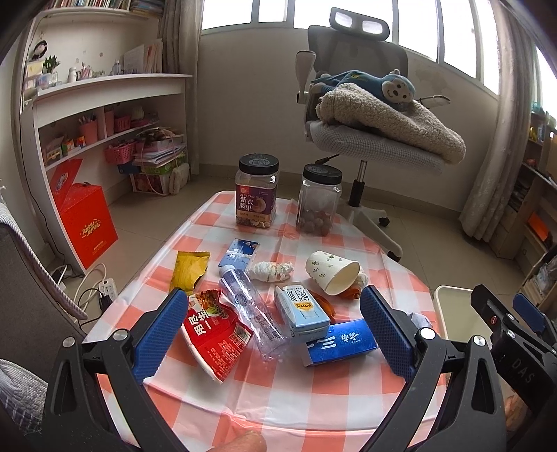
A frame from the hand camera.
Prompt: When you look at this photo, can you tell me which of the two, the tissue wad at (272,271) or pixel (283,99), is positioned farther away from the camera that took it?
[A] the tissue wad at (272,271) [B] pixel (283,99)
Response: B

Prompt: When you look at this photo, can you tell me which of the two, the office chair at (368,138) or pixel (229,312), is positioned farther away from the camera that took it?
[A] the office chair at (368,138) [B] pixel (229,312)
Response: A

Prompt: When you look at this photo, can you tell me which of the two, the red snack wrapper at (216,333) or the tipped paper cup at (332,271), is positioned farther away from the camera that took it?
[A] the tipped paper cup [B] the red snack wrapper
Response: A

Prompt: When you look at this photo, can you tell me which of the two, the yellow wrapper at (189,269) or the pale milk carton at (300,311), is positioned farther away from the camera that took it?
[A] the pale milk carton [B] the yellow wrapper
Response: B

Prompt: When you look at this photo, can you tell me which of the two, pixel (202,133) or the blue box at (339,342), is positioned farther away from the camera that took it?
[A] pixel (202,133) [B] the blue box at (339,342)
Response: A

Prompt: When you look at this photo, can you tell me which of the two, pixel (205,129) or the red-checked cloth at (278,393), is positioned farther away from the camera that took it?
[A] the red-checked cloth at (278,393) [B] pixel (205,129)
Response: B

